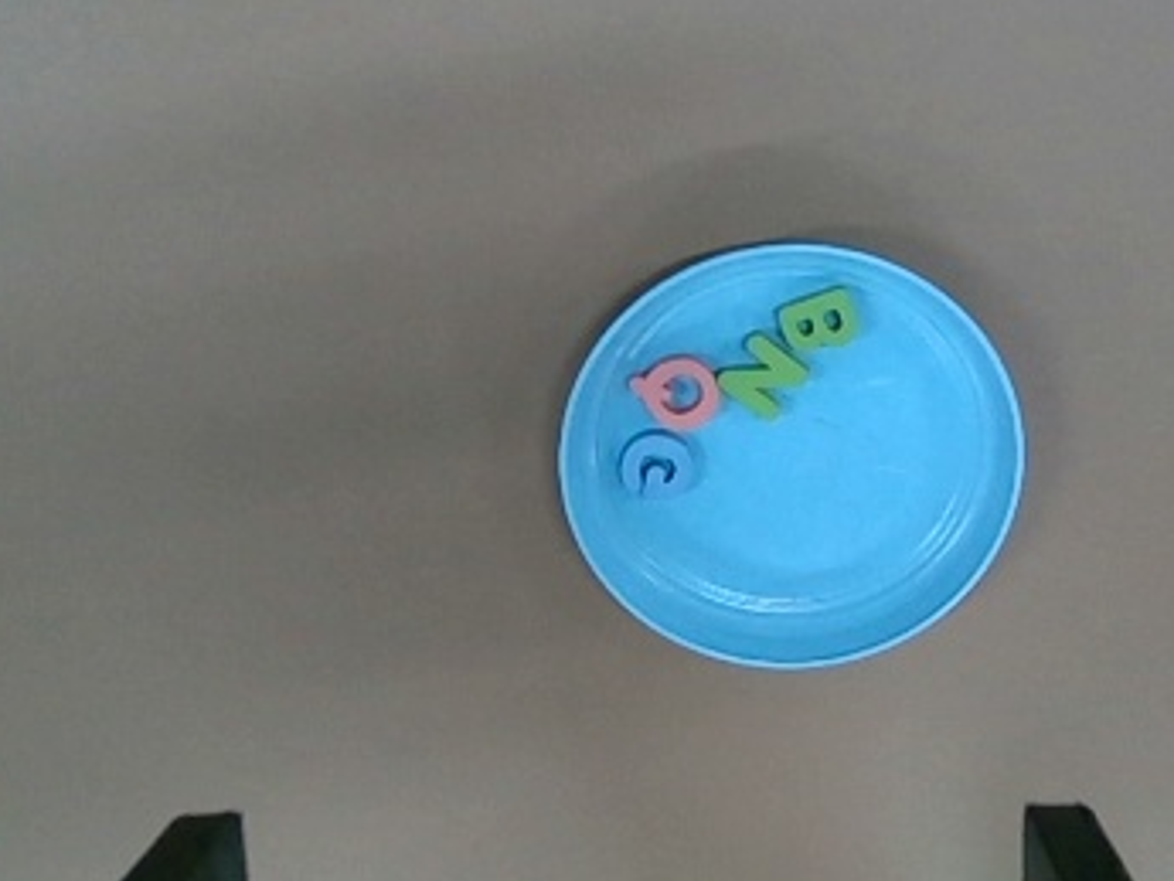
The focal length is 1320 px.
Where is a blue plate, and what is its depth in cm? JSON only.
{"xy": [794, 430], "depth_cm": 57.9}
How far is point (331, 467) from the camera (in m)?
0.591
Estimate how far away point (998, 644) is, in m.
0.620
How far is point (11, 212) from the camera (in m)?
0.552
